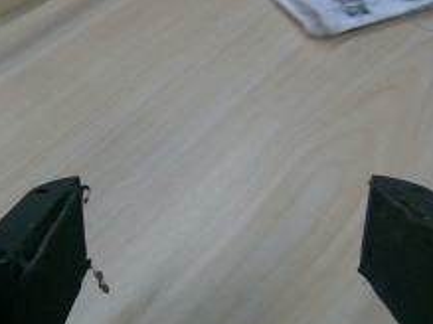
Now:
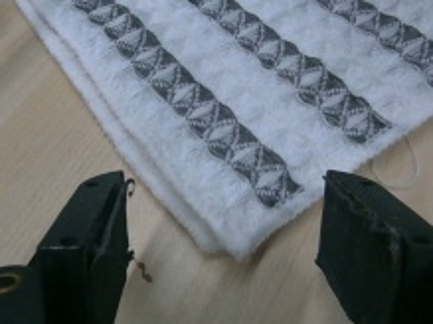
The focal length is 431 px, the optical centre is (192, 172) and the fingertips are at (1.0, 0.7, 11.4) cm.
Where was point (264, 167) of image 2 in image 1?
[350, 0]
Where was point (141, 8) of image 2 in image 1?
out of view
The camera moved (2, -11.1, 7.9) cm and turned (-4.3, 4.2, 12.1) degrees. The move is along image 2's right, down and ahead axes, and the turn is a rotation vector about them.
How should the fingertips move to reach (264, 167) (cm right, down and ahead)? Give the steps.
In image 1: (350, 0)
Lens distortion: small
Without the rotation = (350, 0) rotated by (4.3, -4.2, -12.1) degrees = (277, -61)
Disparity in y = -61 - 167 = -228 px
Pixels from centre = -61 - 172 = -233 px
Depth = (focal length * move down - pixels from centre * move ahead) / disparity = (431 * (-11.1) - (-233) * 7.9) / (-228) = (-4784.1 - (-1840.7)) / (-228) = -2943.4 / (-228) = 12.9 cm
Right of the camera = (x - centre x) * depth / focal length = (264 - 192) * 12.9 / 431 = 2.2 cm
Down from the camera = (y - centre y) * depth / focal length = (167 - 172) * 12.9 / 431 = -0.1 cm
From the fingertips = (right, down, depth) - fingertips = (2.2, -0.1, 12.9) - (1.0, 0.7, 11.4) = (1.2, -0.8, 1.5) cm
Between the fingers? no
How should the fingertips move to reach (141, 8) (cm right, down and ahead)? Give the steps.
In image 1: out of view, so can't triangulate
Depth ~ 16.3 cm
Right of the camera = (x - centre x) * depth / focal length = (141 - 192) * 16.3 / 431 = -1.9 cm
Down from the camera = (y - centre y) * depth / focal length = (8 - 172) * 16.3 / 431 = -6.2 cm
From the fingertips = (right, down, depth) - fingertips = (-1.9, -6.2, 16.3) - (1.0, 0.7, 11.4) = (-2.9, -6.9, 4.9) cm
Between the fingers? no
